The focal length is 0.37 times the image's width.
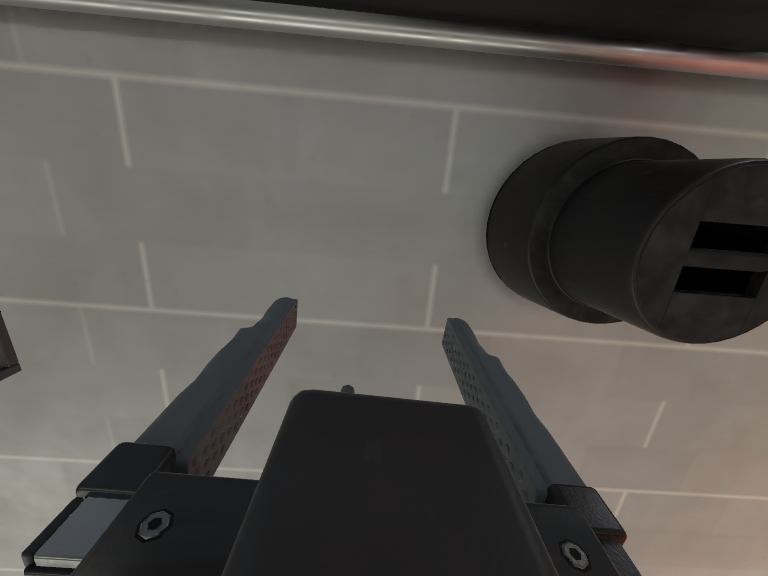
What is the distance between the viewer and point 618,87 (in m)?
0.708

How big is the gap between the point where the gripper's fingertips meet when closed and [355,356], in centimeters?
77.8

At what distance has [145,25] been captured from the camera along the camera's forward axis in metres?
0.666

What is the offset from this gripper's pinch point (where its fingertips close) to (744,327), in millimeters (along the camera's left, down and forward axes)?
(-546, 40, 288)

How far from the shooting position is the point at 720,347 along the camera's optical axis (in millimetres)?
917

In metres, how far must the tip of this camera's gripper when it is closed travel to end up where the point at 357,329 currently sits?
0.734

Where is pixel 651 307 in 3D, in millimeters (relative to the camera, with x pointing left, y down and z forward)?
(-391, 29, 445)

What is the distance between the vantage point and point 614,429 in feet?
3.307

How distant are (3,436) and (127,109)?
1.150 m

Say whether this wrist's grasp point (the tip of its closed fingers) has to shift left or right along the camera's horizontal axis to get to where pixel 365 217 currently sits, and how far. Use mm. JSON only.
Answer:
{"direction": "left", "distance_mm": 42}

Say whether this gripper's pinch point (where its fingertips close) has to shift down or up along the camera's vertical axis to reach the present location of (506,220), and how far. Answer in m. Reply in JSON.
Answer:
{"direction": "up", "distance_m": 0.174}

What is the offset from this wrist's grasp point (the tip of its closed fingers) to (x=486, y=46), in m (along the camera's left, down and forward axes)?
(-0.196, -0.466, 0.396)

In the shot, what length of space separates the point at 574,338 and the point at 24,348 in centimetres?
163.2

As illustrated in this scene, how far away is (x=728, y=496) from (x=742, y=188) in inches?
54.21

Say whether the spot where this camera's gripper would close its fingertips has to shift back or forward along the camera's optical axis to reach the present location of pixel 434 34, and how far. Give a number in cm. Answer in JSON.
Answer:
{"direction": "forward", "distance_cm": 38.4}

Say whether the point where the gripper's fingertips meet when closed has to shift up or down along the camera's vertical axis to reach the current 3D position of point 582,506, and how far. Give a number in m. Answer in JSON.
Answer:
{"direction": "down", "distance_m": 0.031}

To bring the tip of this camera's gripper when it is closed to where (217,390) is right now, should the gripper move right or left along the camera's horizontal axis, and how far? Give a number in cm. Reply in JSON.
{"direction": "left", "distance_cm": 4.2}

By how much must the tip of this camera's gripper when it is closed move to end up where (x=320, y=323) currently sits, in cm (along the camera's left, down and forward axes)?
(17.8, 8.4, 71.7)

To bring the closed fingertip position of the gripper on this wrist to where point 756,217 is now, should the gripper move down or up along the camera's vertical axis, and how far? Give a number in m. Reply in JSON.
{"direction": "up", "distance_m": 0.113}

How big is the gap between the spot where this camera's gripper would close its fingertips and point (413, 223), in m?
0.665
